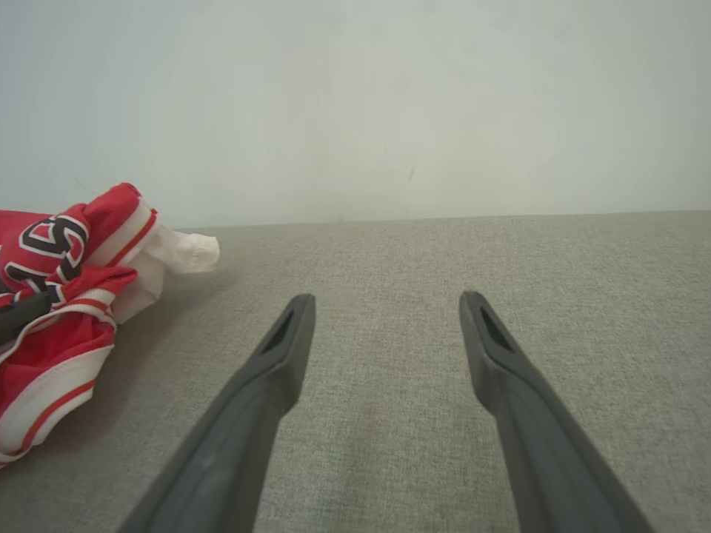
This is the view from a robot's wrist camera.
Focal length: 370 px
Q1. From where this photo was taken, how far away is the spot at pixel (x=210, y=502), in millimetres?
A1. 58 millimeters

Q2. What's the distance from my viewpoint to the spot at pixel (x=406, y=257), in millimetres?
A2. 293 millimeters

Q3. How far does the spot at pixel (x=628, y=295) lie from the point of view of this shot, in millimetres?
A3. 206 millimeters

Q4. How far is the spot at pixel (x=632, y=266) from me, looking through this camera, in millimetres?
A4. 232 millimeters

Q5. Estimate the distance from the camera to the spot at pixel (x=291, y=125). I need it in millimetres.
A5. 524 millimeters

